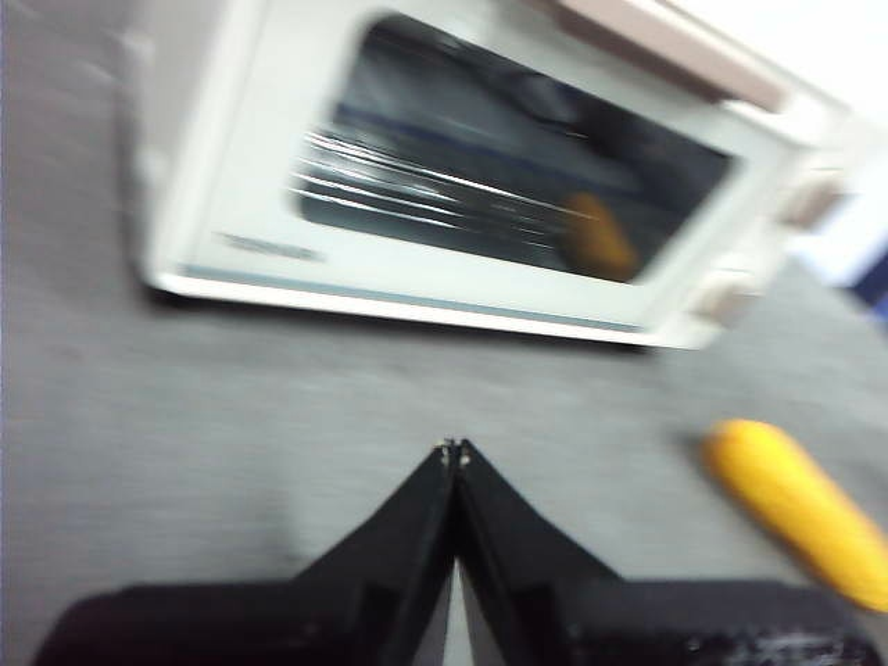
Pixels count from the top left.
> in the photo, does the beige handle at 643,31 have to go down or up to get to the corn at 754,457?
down
> Move the beige handle at 643,31, not the camera: which way, horizontally, gets it centred in the image?
left
> Should the gripper move right or left so that it ends up farther from the corn at 754,457?
left
> Toward the corn at 754,457: does the beige handle at 643,31 go closer to the camera or farther from the camera?
farther
